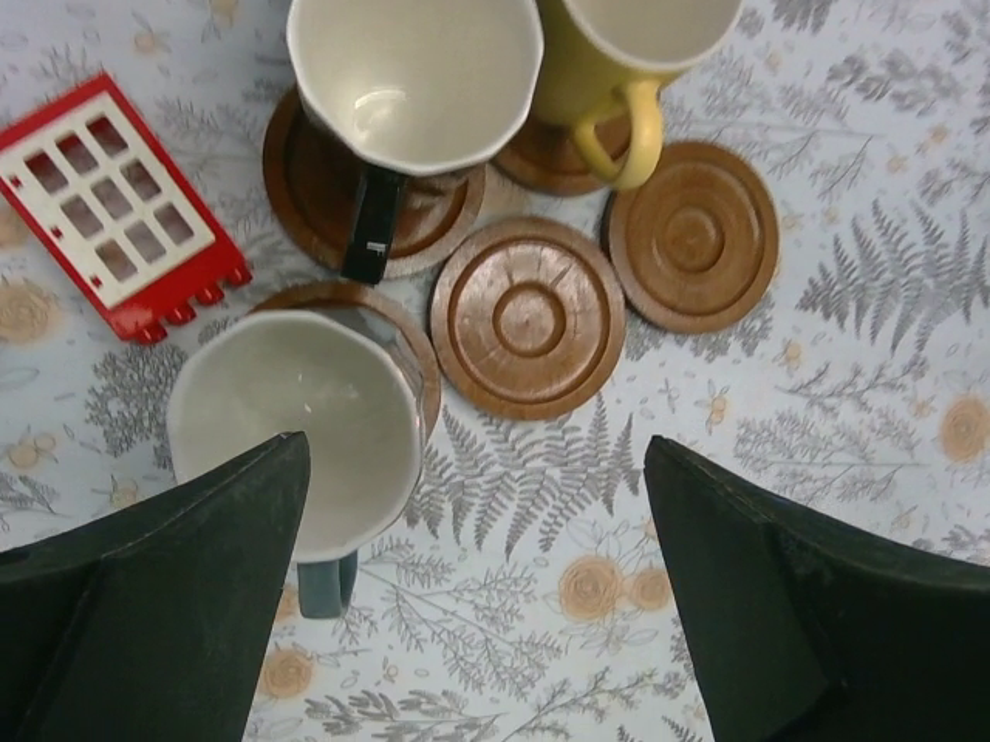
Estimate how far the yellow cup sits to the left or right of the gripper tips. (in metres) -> right: 0.048
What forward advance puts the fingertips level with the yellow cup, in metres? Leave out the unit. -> 0.149
